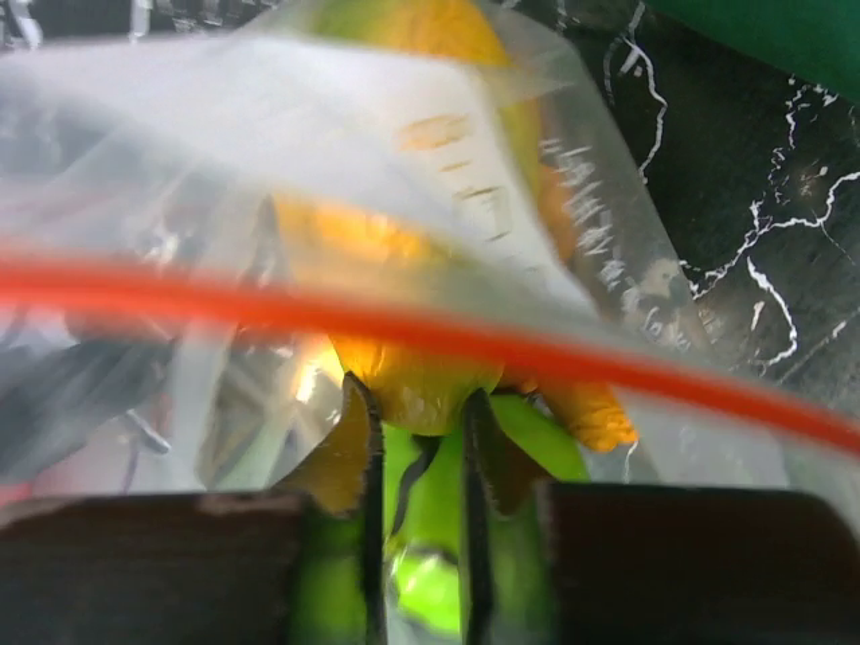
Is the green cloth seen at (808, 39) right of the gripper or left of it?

right

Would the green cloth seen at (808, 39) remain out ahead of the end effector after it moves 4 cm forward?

yes

